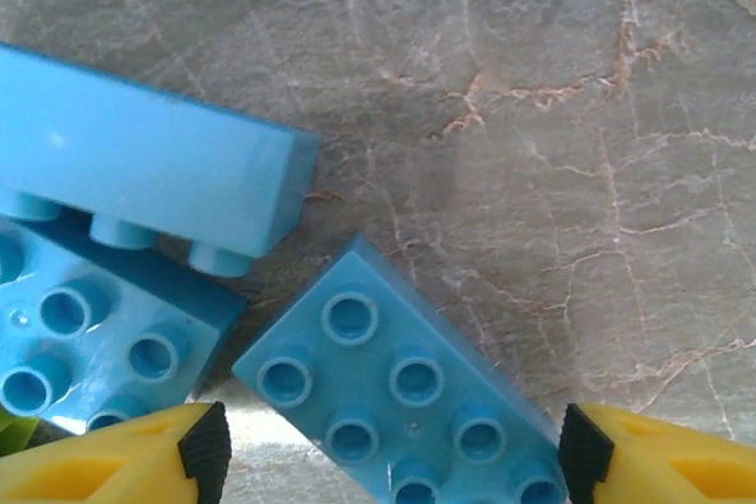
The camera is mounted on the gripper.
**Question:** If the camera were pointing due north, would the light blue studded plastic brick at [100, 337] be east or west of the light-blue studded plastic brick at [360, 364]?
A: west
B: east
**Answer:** A: west

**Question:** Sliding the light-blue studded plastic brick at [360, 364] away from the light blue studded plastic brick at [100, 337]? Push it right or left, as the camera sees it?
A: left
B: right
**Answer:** B: right

